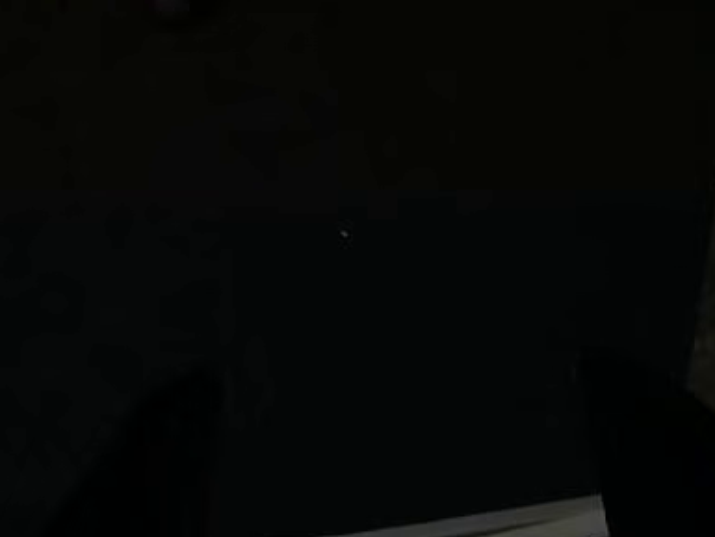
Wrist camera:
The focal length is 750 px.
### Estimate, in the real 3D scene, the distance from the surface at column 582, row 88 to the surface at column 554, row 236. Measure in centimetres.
12.3 cm

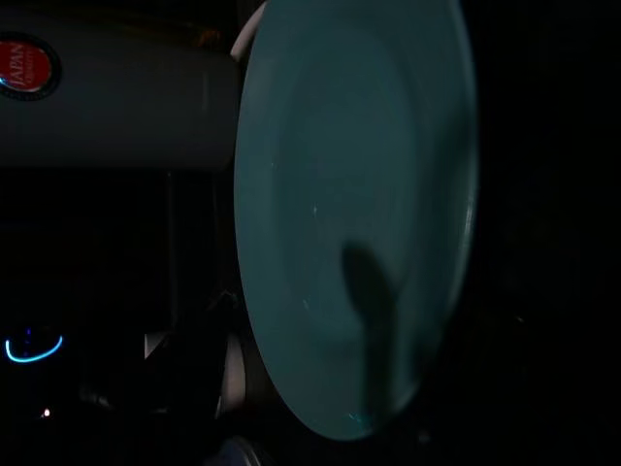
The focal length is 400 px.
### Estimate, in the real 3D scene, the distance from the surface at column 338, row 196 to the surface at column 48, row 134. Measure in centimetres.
28.4 cm

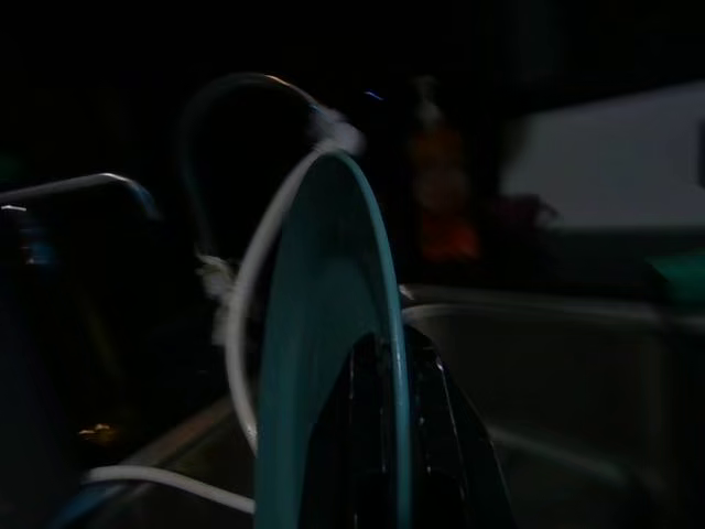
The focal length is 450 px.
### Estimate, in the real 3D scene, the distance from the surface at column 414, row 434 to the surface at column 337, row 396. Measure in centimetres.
1.6 cm

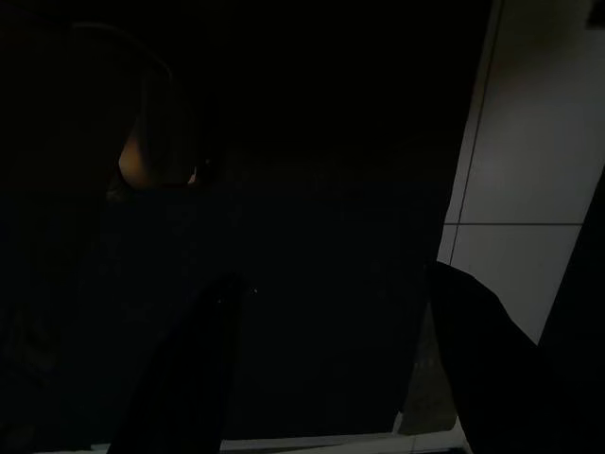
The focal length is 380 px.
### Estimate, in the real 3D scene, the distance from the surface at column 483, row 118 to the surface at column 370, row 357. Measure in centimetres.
43.2 cm

